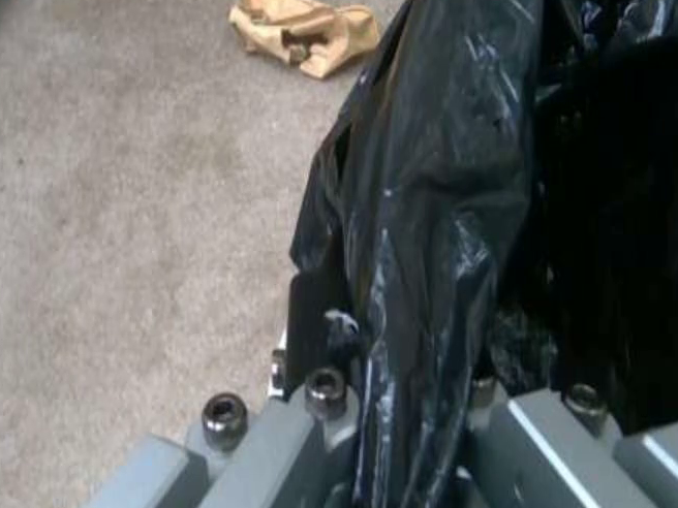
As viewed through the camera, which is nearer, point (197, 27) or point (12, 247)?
point (12, 247)

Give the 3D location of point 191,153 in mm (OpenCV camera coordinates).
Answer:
(-174, -89, 579)

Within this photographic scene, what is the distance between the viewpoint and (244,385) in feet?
1.467

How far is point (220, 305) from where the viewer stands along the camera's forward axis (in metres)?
0.486

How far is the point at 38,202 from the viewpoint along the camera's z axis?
558mm

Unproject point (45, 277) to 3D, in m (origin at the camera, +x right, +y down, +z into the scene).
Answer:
(-0.313, 0.019, 0.509)

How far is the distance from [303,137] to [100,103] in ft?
0.905

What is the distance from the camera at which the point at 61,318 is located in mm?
486

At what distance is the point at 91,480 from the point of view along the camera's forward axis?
412mm

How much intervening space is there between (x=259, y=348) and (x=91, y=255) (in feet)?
0.690

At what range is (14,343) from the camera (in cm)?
47.5

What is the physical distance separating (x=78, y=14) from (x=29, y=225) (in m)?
0.308

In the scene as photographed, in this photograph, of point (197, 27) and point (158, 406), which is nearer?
point (158, 406)

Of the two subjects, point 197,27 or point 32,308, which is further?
point 197,27

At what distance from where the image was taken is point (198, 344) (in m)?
0.467

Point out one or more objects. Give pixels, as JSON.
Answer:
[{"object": "black liner", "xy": [436, 182]}]

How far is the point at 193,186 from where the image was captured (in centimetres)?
55.5

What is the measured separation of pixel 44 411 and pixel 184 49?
1.301 ft
